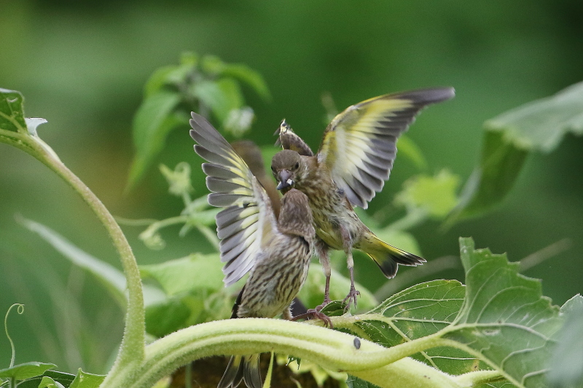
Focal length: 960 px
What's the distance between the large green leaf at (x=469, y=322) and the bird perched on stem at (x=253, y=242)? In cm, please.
14.2 centimeters
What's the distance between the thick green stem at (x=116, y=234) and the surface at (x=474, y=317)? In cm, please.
17.2 centimeters
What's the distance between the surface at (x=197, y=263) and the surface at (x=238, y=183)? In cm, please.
20.9 centimeters
